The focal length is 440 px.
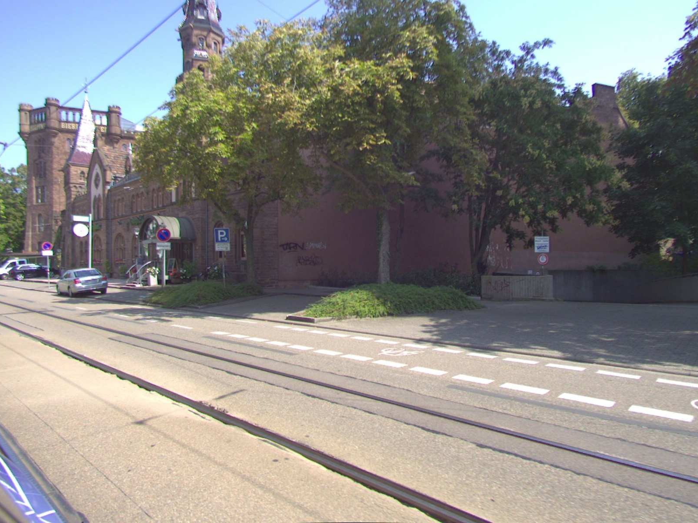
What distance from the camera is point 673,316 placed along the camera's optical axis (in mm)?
11284

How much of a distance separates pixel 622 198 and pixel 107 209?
3957 cm

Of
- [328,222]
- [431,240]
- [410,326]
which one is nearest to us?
[410,326]

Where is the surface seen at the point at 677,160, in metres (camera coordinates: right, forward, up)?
(14.12, 18.49, 4.22)

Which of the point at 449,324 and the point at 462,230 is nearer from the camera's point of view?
the point at 449,324

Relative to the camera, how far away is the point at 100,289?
23.9 metres

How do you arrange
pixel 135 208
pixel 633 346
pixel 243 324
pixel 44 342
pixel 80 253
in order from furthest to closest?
pixel 80 253 → pixel 135 208 → pixel 243 324 → pixel 44 342 → pixel 633 346

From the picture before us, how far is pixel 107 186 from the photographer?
39.5 meters

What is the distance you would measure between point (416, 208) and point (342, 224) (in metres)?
4.63

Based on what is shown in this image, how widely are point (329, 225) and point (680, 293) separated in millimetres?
17475

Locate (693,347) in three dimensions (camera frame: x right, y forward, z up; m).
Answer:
(6.00, 7.48, -1.45)

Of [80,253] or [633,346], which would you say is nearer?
[633,346]

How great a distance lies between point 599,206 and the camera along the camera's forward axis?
55.0ft

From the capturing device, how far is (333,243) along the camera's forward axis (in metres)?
25.5

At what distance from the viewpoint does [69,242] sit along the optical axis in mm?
47448

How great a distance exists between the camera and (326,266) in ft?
82.9

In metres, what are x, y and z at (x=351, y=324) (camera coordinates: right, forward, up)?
(0.07, 11.51, -1.60)

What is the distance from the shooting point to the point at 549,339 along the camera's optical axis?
28.4ft

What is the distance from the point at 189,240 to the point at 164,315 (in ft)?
46.4

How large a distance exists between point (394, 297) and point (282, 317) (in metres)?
3.51

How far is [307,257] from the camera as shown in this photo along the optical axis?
24.9 metres

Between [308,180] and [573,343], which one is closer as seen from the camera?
[573,343]

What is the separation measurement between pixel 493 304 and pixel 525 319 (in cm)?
403
